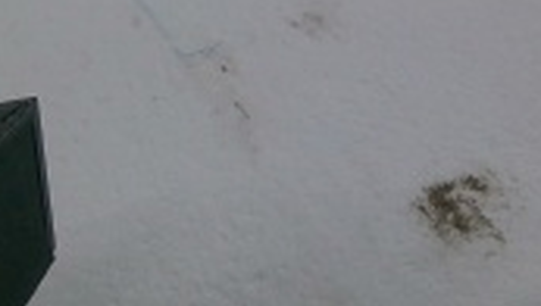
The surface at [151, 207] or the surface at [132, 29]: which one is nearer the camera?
The surface at [151, 207]
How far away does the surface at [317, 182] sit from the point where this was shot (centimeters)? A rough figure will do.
About 18 cm
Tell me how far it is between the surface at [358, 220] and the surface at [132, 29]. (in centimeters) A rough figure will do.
About 9 cm
